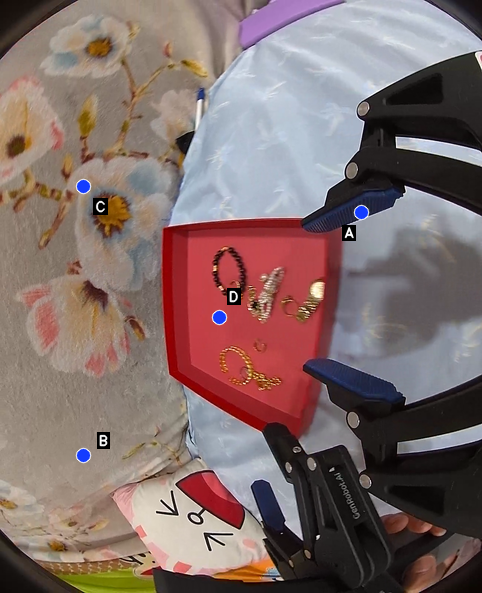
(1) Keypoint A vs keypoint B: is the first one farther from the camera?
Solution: no
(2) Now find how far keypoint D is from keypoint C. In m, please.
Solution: 0.281
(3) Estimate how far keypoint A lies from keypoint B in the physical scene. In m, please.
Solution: 0.543
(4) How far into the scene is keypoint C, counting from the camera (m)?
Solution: 0.233
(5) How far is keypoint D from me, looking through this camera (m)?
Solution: 0.331
